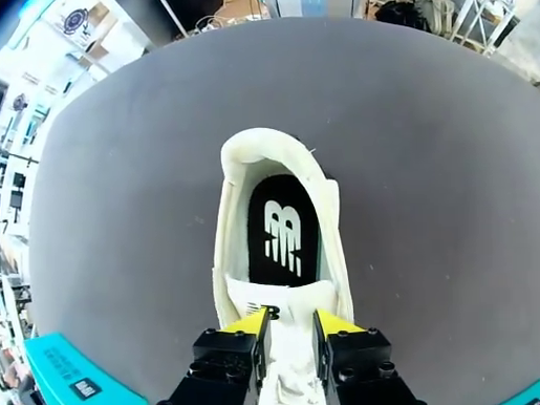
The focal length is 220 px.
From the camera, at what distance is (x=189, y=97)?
0.281 meters

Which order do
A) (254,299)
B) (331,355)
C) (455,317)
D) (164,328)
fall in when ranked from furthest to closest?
1. (164,328)
2. (455,317)
3. (254,299)
4. (331,355)

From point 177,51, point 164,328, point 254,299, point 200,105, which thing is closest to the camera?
point 254,299

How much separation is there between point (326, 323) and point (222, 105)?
0.874ft

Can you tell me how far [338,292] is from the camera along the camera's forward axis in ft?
0.356

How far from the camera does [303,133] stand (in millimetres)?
231

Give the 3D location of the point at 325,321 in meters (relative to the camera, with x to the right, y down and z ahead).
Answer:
(0.025, 0.055, 0.089)

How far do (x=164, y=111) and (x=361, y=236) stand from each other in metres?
0.314

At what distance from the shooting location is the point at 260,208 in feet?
0.575

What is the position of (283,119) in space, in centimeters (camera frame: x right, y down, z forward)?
(1.4, -9.5, 24.0)

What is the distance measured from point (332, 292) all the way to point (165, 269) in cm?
20.9

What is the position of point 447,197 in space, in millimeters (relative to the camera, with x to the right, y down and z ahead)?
(190, -11, 184)

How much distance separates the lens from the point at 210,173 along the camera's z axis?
246 mm

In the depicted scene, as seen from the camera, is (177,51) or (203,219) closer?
(203,219)

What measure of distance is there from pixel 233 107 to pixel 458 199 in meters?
0.288

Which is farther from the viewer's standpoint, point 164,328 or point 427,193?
point 164,328

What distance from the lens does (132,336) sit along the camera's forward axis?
23.5 centimetres

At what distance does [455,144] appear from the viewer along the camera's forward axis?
19.1cm

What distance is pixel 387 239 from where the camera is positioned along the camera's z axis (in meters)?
0.192

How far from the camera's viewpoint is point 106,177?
29.6 centimetres

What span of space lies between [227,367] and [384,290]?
0.178 metres

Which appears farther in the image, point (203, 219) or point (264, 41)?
point (264, 41)

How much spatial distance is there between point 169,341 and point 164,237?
134mm
